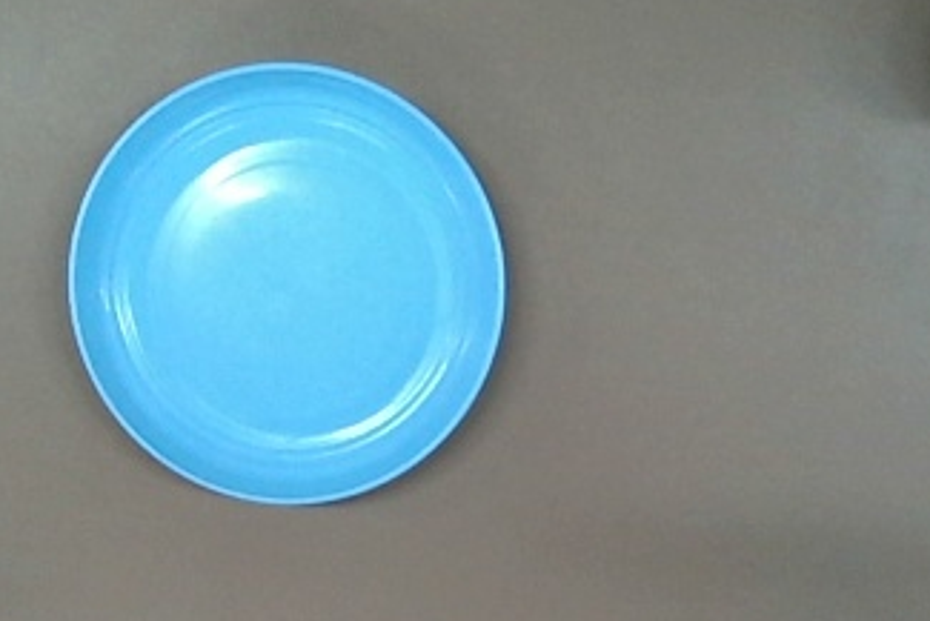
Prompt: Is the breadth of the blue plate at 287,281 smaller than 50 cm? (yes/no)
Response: Yes

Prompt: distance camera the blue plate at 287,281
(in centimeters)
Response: 51.6

